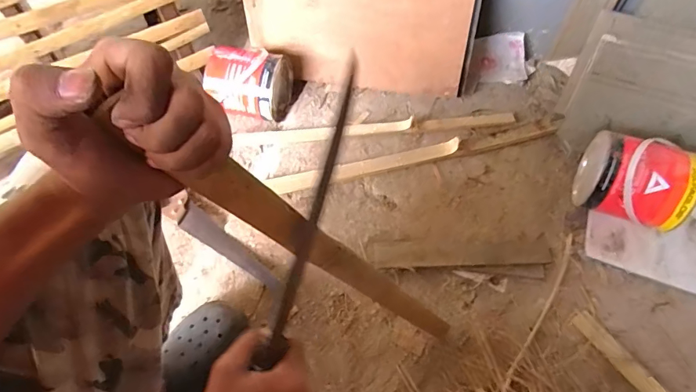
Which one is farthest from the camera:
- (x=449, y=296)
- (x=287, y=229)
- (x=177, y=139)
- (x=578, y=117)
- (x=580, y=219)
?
(x=578, y=117)

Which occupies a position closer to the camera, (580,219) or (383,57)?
(580,219)

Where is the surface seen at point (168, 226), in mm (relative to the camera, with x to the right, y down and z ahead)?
(-371, 62, 902)

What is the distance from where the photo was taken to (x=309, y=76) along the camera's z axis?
1083 mm

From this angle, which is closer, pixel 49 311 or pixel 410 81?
pixel 49 311

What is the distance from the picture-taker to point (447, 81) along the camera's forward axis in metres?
1.020

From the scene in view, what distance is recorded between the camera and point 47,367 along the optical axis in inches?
14.37

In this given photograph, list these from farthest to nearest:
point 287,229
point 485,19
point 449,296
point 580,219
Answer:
point 485,19 > point 580,219 > point 449,296 > point 287,229

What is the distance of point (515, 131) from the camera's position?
99.5 centimetres

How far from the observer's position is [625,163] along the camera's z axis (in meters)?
0.765

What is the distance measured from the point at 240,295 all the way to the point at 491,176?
0.574 m

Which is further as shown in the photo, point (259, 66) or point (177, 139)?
point (259, 66)

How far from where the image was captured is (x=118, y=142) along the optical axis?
0.776 ft

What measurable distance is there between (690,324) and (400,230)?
529 millimetres

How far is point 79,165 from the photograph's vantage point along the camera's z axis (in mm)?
219

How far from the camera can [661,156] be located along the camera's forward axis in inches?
29.84

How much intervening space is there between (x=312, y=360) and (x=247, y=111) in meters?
0.562

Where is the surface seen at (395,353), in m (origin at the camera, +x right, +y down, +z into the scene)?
(0.081, 0.271, 0.750)

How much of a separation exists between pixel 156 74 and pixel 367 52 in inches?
34.60

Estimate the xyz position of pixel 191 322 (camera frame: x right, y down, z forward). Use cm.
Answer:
(-25.7, 20.8, 71.9)

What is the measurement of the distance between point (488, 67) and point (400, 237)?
1.786 feet

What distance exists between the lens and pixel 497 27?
3.531ft

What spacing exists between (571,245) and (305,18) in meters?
0.755
